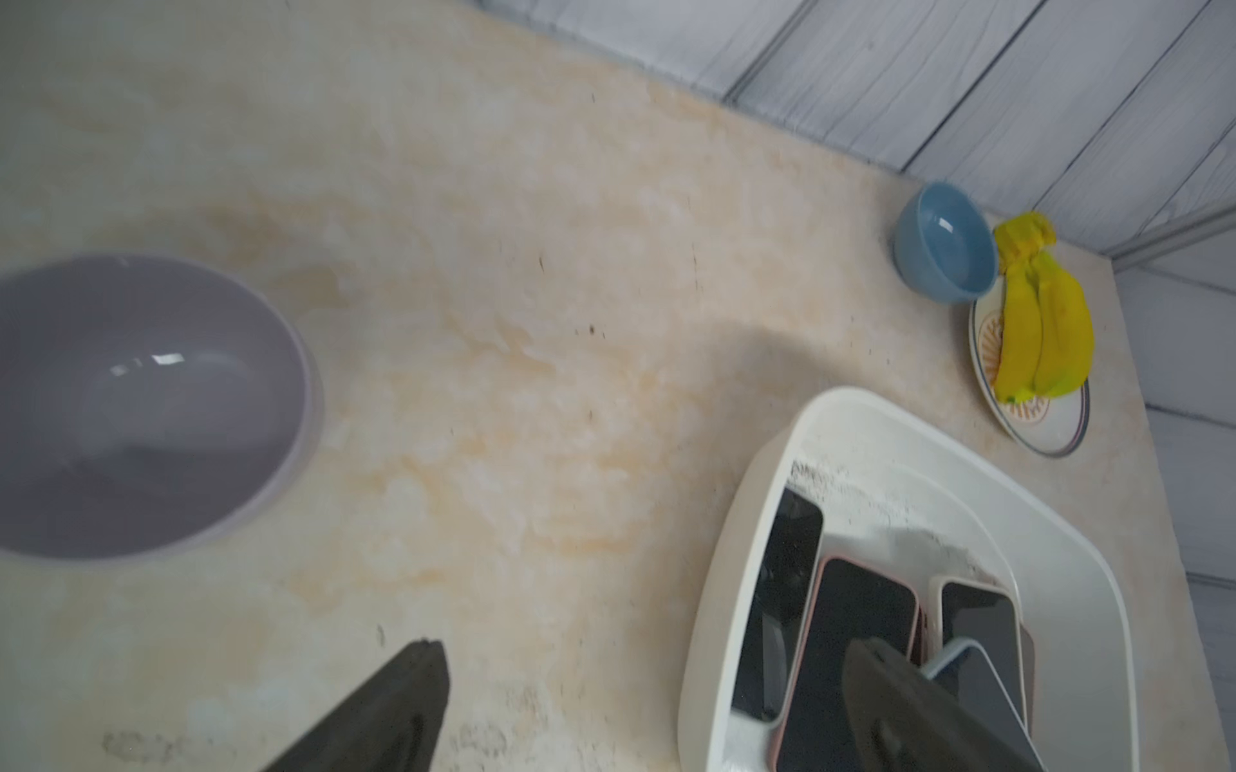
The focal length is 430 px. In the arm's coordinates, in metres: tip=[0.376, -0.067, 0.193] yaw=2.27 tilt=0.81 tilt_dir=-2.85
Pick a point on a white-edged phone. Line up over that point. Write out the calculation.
White-edged phone: at (972, 609)
Spot straight below the gripper: (516, 576)
Gap right in the image ~ 0.346 m
Gap up in the image ~ -0.035 m
Image right, in the arm's axes = (cos(yaw), sin(yaw)) = (cos(2.27), sin(2.27)) = (-0.644, 0.765)
Image up, in the arm's axes = (-sin(yaw), cos(yaw)) = (-0.765, -0.644)
Move = gap right * image right + gap up * image up = 0.346 * (-0.644, 0.765) + (-0.035) * (-0.765, -0.644) = (-0.196, 0.287) m
Target = tip + move = (0.376, -0.067) + (-0.196, 0.287) = (0.180, 0.220) m
Length of the move = sqrt((-0.196)**2 + 0.287**2) = 0.348 m
Lined up already (within 0.02 m)? 0.348 >= 0.02, so no
